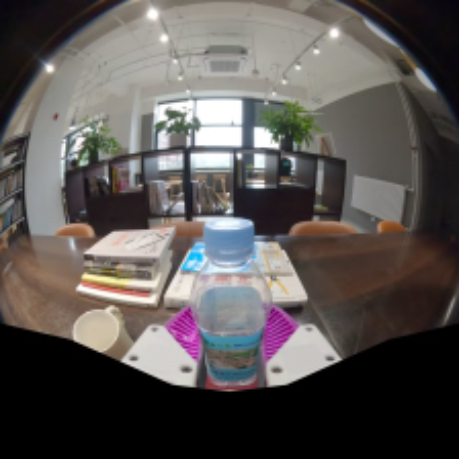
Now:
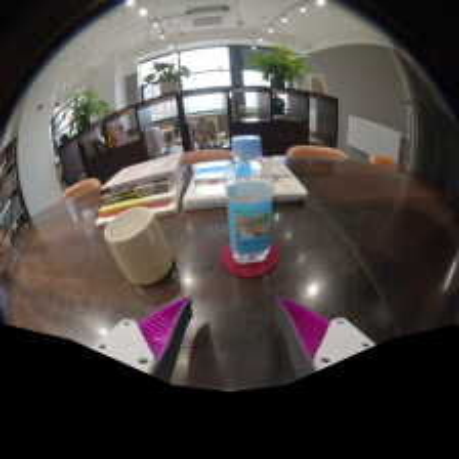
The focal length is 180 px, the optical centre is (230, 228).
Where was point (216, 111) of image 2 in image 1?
[223, 169]
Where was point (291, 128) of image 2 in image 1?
[297, 196]
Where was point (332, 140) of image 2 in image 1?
[338, 206]
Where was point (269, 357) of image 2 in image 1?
out of view
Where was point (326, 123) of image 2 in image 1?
[332, 188]
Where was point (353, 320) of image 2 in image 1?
out of view
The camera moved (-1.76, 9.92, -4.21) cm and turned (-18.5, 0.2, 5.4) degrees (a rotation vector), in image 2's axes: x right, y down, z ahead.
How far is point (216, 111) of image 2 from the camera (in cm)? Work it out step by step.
Match in image 1: (223, 169)
Lens distortion: too large to triangulate
Estimated depth: about 445.9 cm
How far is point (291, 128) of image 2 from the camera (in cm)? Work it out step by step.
Match in image 1: (297, 196)
Lens distortion: too large to triangulate
Estimated depth: about 135.3 cm
